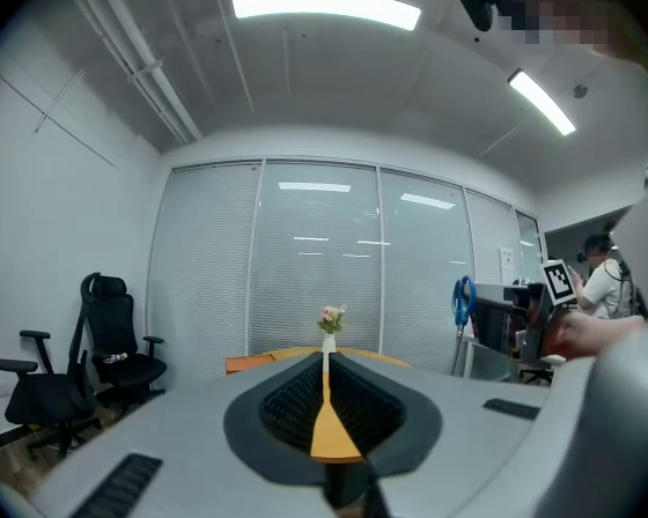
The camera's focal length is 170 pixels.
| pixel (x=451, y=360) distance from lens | 4 feet |
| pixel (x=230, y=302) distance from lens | 4 feet |
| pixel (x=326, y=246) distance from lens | 5 feet |
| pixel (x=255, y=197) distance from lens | 5 feet |
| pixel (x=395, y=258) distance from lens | 5 feet |
